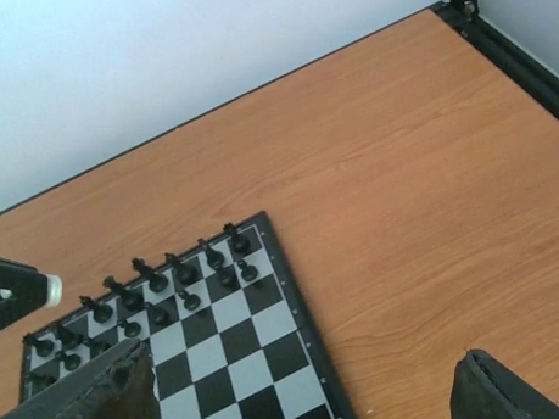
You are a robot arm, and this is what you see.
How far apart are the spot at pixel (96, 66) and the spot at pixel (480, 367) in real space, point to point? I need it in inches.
24.7 in
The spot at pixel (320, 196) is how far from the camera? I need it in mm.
489 mm
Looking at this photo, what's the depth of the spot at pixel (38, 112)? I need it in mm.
634 mm
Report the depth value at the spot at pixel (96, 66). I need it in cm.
61.0 cm
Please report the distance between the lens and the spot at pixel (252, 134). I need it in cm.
59.3 cm
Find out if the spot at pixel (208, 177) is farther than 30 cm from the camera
yep
